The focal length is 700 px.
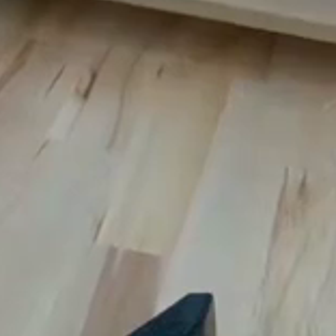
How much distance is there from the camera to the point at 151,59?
17.72 inches

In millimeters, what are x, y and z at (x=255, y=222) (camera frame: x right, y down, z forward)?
(45, 28, 353)

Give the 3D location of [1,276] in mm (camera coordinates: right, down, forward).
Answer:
(-74, 50, 330)

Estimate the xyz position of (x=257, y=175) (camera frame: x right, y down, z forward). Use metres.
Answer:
(0.050, 0.004, 0.377)

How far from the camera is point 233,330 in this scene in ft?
1.010

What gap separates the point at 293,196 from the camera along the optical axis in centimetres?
36.7

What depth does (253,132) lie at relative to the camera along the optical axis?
0.402 metres

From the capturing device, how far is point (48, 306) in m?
0.318

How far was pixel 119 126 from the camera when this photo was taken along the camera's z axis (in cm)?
40.4

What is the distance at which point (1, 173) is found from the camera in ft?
1.234

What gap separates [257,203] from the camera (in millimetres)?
363

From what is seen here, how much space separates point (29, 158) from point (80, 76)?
74mm

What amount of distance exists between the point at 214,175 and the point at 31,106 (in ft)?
0.376

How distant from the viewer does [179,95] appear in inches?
16.71
